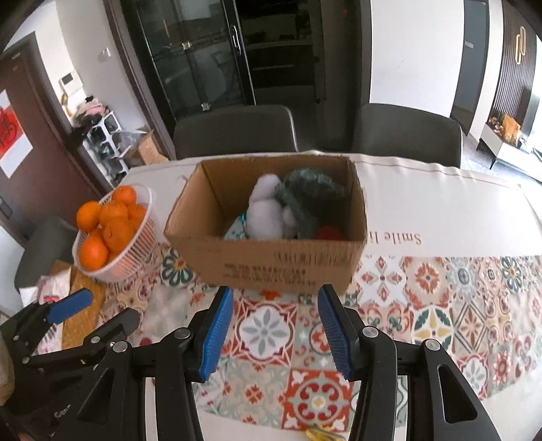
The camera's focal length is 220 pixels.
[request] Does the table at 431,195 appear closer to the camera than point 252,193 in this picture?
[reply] No.
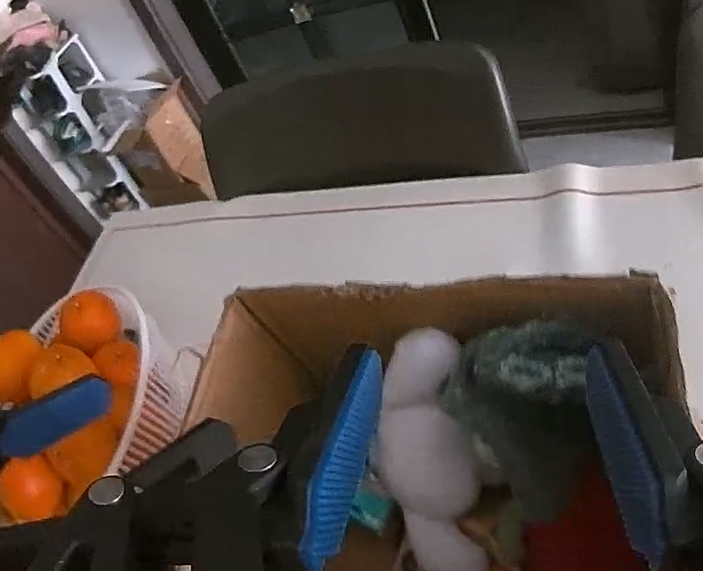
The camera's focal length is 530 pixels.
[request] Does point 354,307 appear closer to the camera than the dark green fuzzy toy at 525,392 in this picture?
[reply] No.
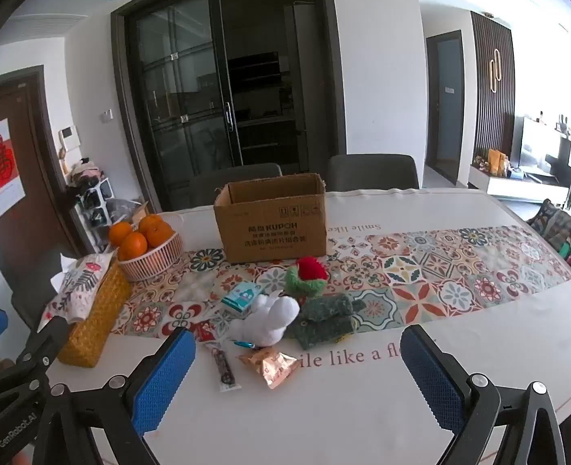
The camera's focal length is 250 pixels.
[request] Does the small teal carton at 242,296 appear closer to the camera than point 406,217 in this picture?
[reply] Yes.
